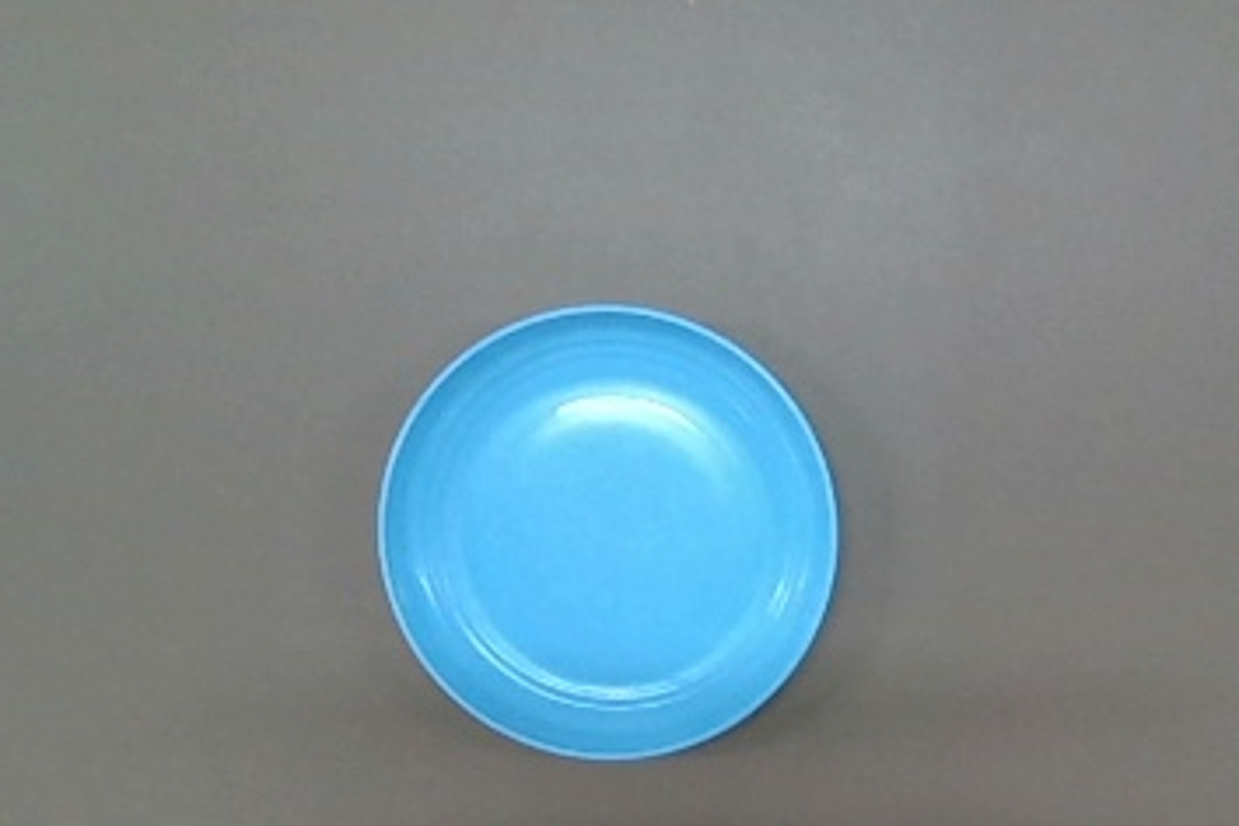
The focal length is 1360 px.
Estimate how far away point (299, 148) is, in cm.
58.7
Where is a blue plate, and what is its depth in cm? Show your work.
Position in the image: (610, 509)
Endpoints: (379, 532), (834, 532)
Apparent span = 834 - 379 = 455 px
Physical span: about 19.6 cm
Depth = focal length * physical span / apparent span = 1360 * 19.6 / 455 = 58.6 cm
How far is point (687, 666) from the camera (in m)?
0.61
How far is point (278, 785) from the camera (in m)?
0.62
